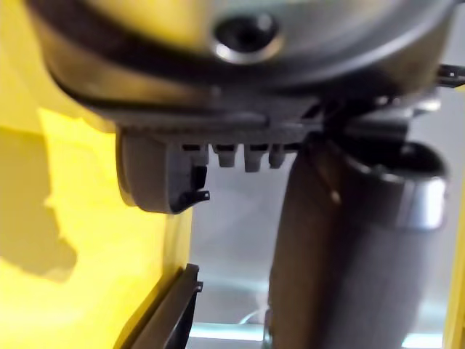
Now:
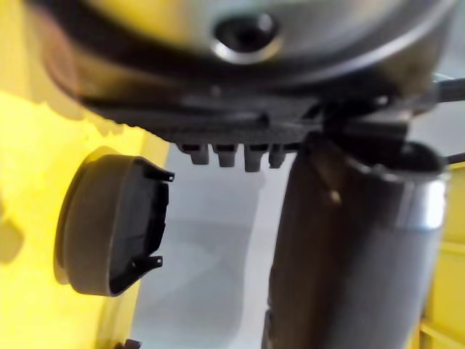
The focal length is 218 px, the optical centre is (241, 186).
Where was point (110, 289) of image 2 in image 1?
[171, 207]
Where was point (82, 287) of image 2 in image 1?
[146, 205]
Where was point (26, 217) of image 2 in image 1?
[87, 130]
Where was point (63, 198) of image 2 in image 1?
hidden
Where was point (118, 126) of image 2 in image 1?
hidden
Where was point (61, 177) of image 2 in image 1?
hidden
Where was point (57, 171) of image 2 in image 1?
hidden
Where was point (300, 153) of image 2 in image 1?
on the gripper
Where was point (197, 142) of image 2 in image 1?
on the gripper
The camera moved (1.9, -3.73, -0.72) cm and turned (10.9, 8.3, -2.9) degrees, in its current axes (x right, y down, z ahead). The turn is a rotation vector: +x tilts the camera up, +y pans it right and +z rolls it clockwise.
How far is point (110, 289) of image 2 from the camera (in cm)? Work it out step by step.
In image 1: (171, 207)
Lens distortion: small
With the camera's turn undone = (171, 207) rotated by (-10.9, -8.3, 2.9) degrees = (128, 248)
Shift in y = 248 - 289 = -41 px
Pixels from centre = 248 - 186 = 62 px
Depth = (focal length * move down - pixels from centre * move ahead) / shift = (218 * (-3.73) - 62 * (-0.72)) / (-41) = (-813.14 - (-44.64)) / (-41) = -768.5 / (-41) = 18.7 cm
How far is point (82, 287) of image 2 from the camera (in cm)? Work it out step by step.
In image 1: (146, 205)
Lens distortion: small
With the camera's turn undone = (146, 205) rotated by (-10.9, -8.3, 2.9) degrees = (99, 245)
Shift in y = 245 - 287 = -42 px
Pixels from centre = 245 - 186 = 59 px
Depth = (focal length * move down - pixels from centre * move ahead) / shift = (218 * (-3.73) - 59 * (-0.72)) / (-42) = (-813.14 - (-42.48)) / (-42) = -770.66 / (-42) = 18.3 cm
